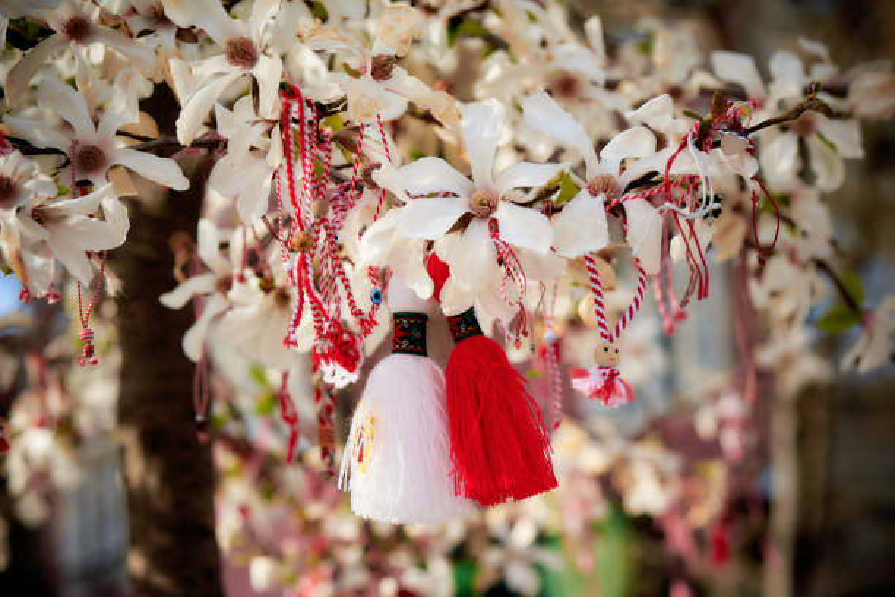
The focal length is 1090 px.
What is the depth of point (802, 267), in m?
0.843
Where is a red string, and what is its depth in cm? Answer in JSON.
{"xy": [755, 221], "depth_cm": 63.4}
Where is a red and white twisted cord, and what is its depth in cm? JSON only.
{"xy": [597, 297], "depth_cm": 60.1}
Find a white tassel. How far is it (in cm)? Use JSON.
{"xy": [401, 439], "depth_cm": 58.8}
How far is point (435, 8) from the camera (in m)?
0.824
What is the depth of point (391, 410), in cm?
59.3
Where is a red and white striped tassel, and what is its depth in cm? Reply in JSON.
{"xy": [607, 348], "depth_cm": 58.9}
